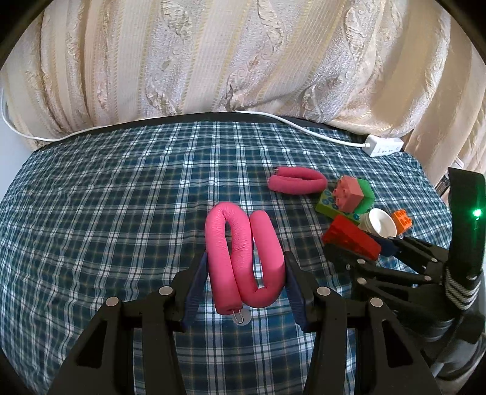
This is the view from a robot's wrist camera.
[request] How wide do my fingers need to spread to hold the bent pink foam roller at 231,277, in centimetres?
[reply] About 4.5 centimetres.
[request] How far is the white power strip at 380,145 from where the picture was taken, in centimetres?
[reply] 31.8 centimetres, roughly.
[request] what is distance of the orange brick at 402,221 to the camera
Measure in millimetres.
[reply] I'd say 199 millimetres.
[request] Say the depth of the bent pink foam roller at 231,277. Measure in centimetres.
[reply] Close to 10.0 centimetres.
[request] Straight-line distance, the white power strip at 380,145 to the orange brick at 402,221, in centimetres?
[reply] 20.9 centimetres or so.
